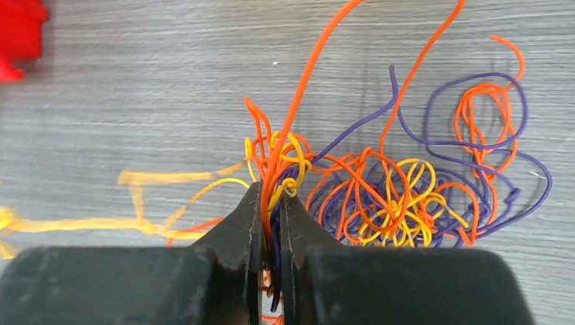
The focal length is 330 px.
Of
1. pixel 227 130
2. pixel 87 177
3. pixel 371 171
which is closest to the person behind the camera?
pixel 371 171

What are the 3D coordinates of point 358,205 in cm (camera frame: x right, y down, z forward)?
(4.1, 2.5, 19.4)

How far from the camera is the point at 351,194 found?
7.90 inches

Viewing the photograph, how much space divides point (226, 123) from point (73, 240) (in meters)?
0.150

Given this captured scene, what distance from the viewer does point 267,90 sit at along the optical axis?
0.215 metres

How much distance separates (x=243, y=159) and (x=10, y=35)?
18.8cm

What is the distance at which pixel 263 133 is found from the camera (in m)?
0.215

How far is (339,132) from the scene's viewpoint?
20.6cm

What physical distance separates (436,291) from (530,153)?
19.4 centimetres

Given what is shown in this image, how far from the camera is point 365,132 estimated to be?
203 mm

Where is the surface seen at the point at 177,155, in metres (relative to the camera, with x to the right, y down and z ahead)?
(-0.077, -0.005, 0.228)

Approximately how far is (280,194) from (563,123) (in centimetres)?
16.5

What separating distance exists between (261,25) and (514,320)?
0.709 feet

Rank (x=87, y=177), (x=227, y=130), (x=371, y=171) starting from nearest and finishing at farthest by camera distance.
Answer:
(x=371, y=171) < (x=227, y=130) < (x=87, y=177)

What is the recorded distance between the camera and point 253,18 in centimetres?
21.7

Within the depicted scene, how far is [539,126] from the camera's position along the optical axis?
18.4 centimetres

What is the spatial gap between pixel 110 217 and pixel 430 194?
218 mm

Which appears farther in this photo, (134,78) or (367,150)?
(134,78)

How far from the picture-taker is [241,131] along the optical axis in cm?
21.9

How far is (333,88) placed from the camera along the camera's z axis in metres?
0.207

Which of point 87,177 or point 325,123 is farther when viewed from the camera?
point 87,177

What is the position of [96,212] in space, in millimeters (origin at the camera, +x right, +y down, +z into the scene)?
(-142, 37, 241)
